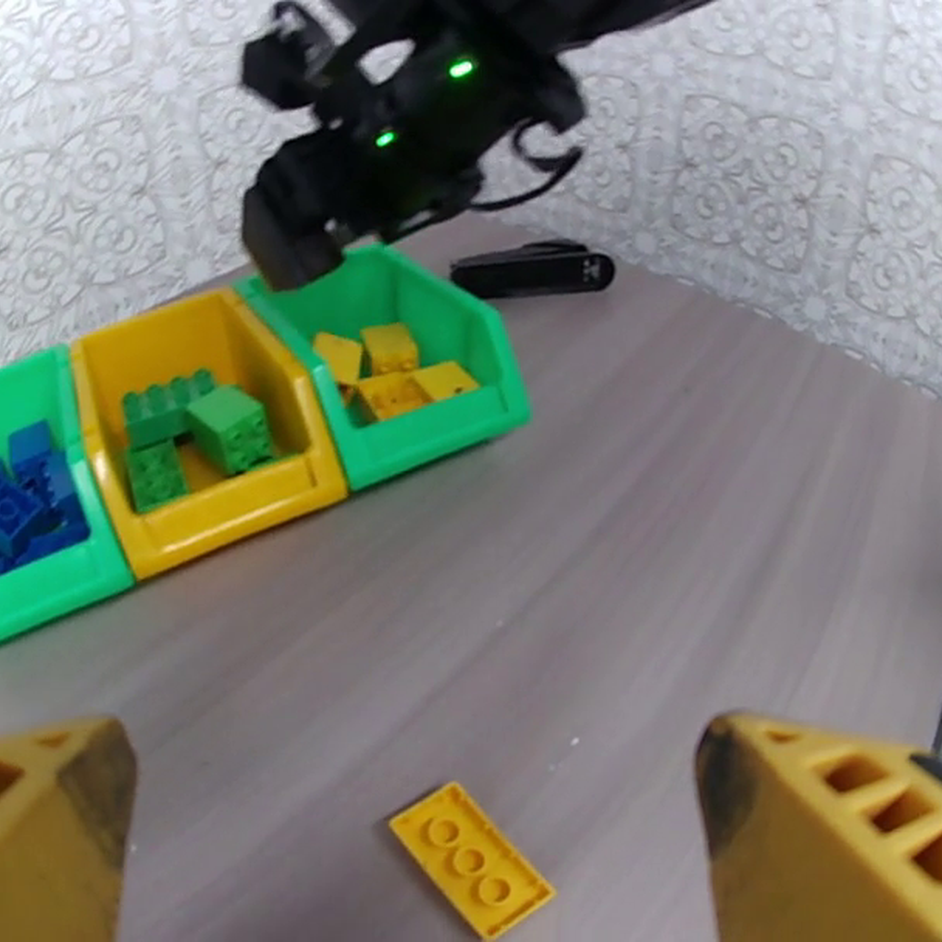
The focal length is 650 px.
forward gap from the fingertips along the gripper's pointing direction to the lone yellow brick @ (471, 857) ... 0.055 m
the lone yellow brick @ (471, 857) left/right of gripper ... right
